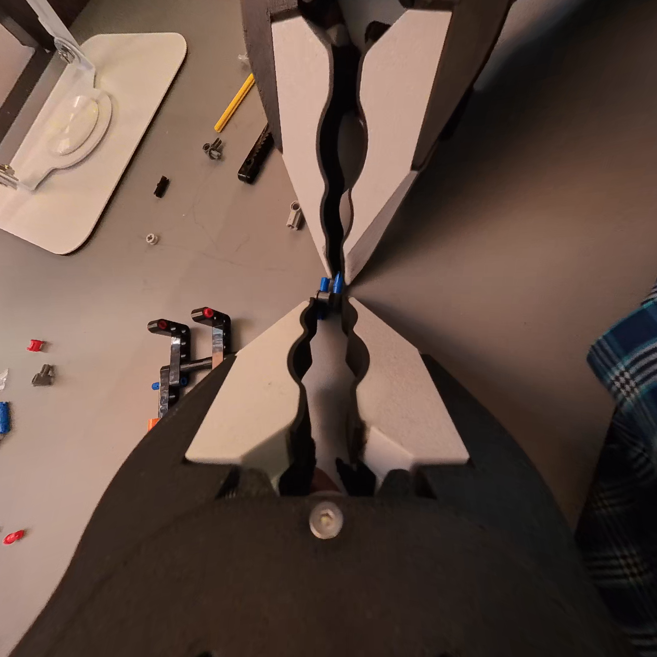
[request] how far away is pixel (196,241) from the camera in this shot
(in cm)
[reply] 19.6 cm
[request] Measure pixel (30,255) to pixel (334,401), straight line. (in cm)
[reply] 30.8 cm
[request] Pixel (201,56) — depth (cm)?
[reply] 24.0 cm
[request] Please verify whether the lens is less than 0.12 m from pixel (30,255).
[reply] nope
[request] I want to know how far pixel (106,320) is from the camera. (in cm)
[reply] 20.3 cm
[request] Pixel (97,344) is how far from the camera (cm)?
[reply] 20.1 cm
